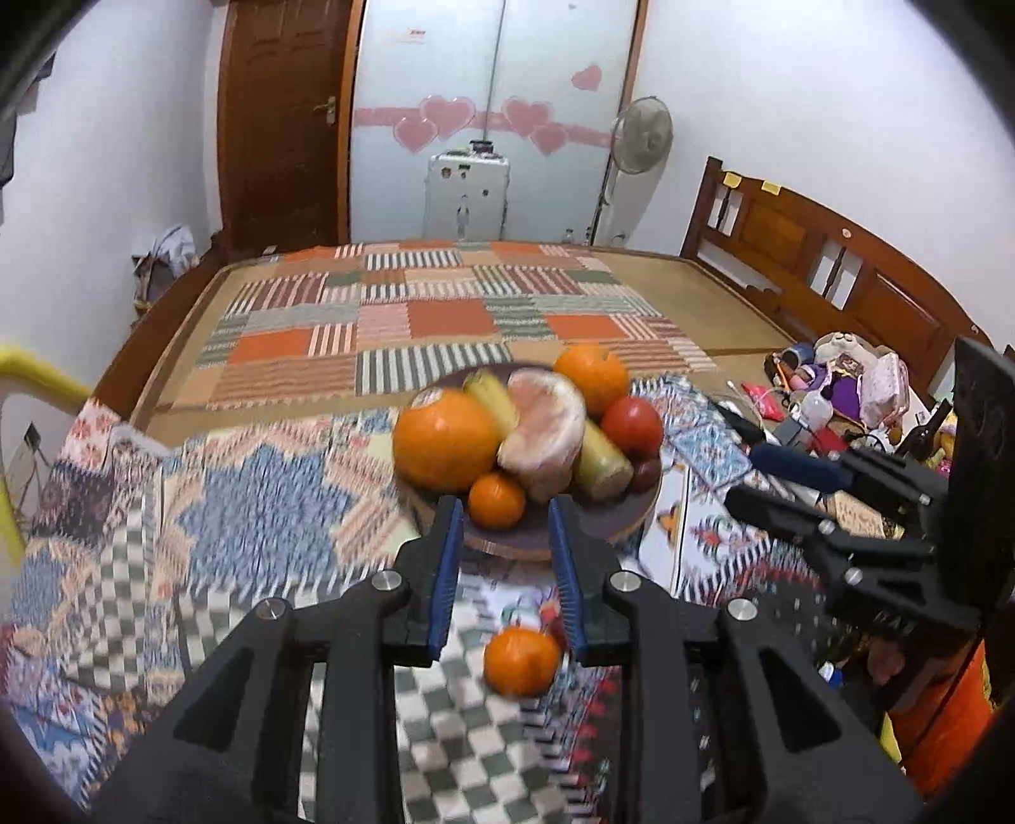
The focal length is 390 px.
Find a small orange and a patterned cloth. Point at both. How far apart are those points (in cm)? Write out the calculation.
Small orange: at (495, 496), depth ≈ 22.1 cm
Patterned cloth: at (375, 319), depth ≈ 79.5 cm
Offset in the image plane ≈ 37.3 cm
Depth offset = 79.5 − 22.1 = 57.4 cm
Straight-line distance = √(offset in the image plane² + depth offset²) = √(37.3² + 57.4²) = 68.5 cm
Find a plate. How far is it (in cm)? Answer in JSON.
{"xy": [615, 519], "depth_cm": 24.1}
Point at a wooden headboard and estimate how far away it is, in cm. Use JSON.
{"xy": [780, 232], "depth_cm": 108.5}
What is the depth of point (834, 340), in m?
0.818
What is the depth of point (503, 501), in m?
0.221
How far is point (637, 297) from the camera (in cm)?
108.3
